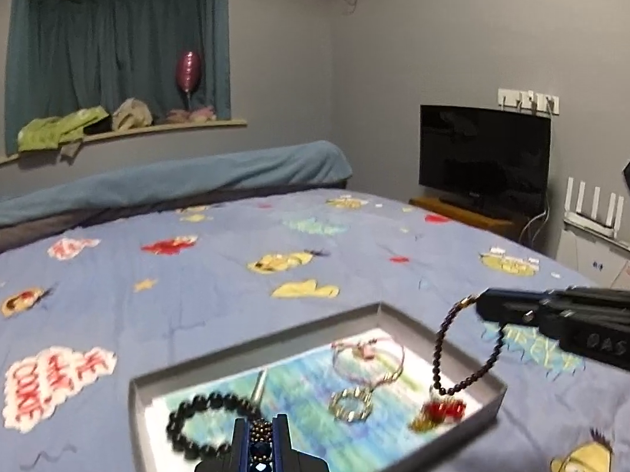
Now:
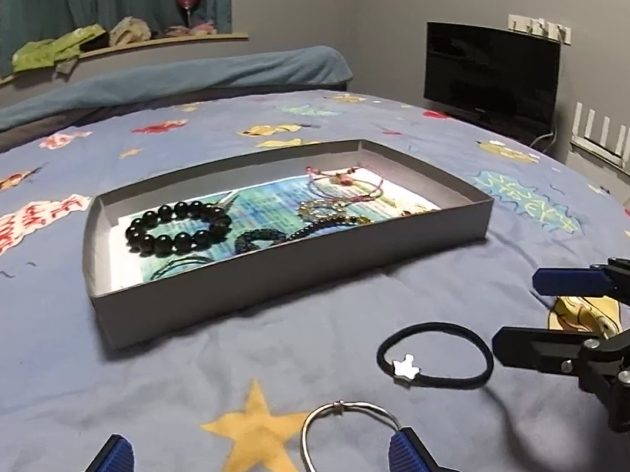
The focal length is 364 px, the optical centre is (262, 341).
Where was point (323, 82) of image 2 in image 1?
[324, 181]
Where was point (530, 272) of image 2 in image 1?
[534, 462]
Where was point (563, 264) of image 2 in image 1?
[562, 440]
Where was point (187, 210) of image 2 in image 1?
[222, 402]
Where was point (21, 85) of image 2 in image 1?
[26, 165]
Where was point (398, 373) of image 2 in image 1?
out of view
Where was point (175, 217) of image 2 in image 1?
[210, 408]
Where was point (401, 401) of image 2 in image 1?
out of view
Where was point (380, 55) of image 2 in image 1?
[374, 140]
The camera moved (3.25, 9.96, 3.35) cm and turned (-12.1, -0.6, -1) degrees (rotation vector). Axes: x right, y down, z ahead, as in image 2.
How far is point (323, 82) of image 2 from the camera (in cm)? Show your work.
Match in image 1: (324, 181)
Lens distortion: too large to triangulate
Depth ~ 106.4 cm
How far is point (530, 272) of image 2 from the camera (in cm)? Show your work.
Match in image 1: (534, 462)
Lens distortion: too large to triangulate
Depth ~ 20.7 cm
